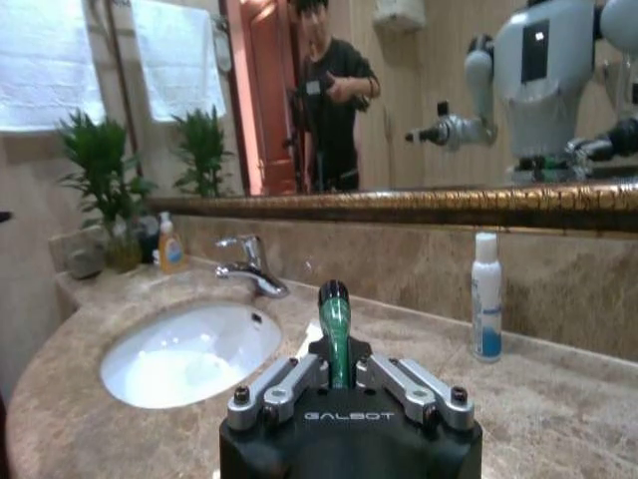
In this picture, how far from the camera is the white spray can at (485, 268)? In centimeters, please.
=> 44.9 cm
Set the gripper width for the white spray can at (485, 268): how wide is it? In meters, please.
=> 0.036 m
